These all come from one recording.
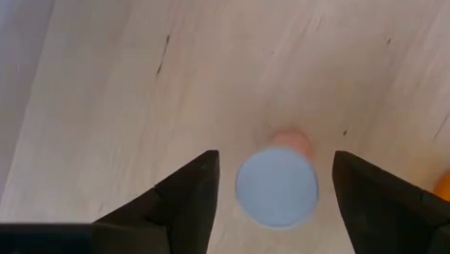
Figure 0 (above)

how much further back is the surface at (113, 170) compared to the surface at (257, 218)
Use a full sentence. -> Along the optical axis, the surface at (113, 170) is offset behind the surface at (257, 218) by 8.3 cm.
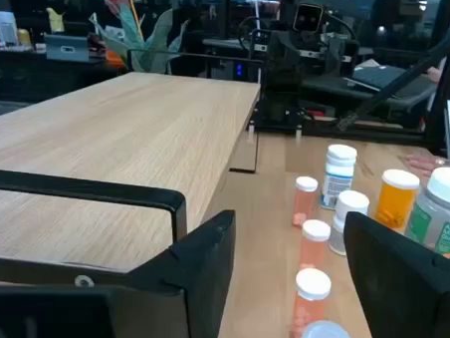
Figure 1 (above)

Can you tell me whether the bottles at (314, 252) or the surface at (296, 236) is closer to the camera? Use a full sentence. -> Measured from the camera, the closer of the bottles at (314, 252) and the surface at (296, 236) is the bottles at (314, 252).
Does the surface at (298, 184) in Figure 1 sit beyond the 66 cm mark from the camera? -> no
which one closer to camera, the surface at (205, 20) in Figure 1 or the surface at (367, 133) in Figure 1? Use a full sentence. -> Looking at the surface at (205, 20) in Figure 1 and the surface at (367, 133) in Figure 1, the camera sits closer to the surface at (367, 133) in Figure 1.
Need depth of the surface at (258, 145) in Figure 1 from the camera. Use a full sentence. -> The distance from the camera to the surface at (258, 145) in Figure 1 comes out to 69.8 cm.
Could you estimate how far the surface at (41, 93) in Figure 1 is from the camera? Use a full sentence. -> The surface at (41, 93) in Figure 1 has a depth from the camera of 260.5 cm.
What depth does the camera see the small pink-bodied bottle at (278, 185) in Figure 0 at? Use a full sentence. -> The small pink-bodied bottle at (278, 185) in Figure 0 sits 9.8 cm from the camera.
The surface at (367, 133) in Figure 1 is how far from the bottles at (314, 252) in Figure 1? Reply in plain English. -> Straight-line distance, the bottles at (314, 252) in Figure 1 to the surface at (367, 133) in Figure 1: 55.0 cm.
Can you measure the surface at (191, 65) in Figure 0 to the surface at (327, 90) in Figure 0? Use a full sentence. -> Going straight from the surface at (191, 65) in Figure 0 to the surface at (327, 90) in Figure 0 covers 7.3 cm.
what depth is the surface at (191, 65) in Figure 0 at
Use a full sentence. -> The range from the camera to the surface at (191, 65) in Figure 0 is 16.6 cm.
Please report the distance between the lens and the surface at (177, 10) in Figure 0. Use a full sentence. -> The surface at (177, 10) in Figure 0 sits 16.4 cm from the camera.
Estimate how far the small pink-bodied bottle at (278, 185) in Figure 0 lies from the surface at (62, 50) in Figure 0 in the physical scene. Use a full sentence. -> In the real scene, the surface at (62, 50) in Figure 0 and the small pink-bodied bottle at (278, 185) in Figure 0 are separated by 15.5 cm, point to point.
